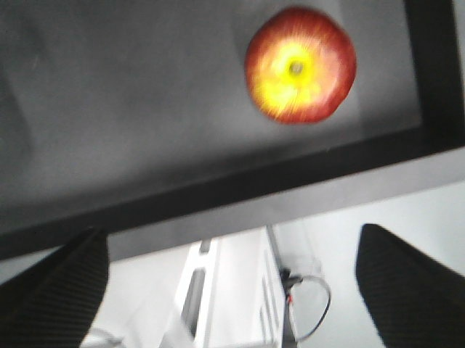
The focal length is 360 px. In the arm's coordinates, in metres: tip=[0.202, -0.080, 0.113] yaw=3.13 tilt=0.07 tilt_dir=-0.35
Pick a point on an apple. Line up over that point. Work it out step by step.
Apple: pixel (301, 64)
Going straight down, the gripper lands at: (245, 122)
Error right in the image ≈ 0.031 m
Error up in the image ≈ 0.052 m
Image right, in the arm's axes = (cos(yaw), sin(yaw)) = (cos(3.13), sin(3.13)) = (-1.000, 0.012)
Image up, in the arm's axes = (-sin(yaw), cos(yaw)) = (-0.012, -1.000)
Move = error right · image right + error up · image up = 0.031 · (-1.000, 0.012) + 0.052 · (-0.012, -1.000) = (-0.032, -0.052) m
Target = tip + move = (0.202, -0.080) + (-0.032, -0.052) = (0.170, -0.132) m
Distance to move = √((-0.032)² + (-0.052)²) = 0.061 m
Lined up before moving (within 0.02 m)? 0.061 ≥ 0.02, so no
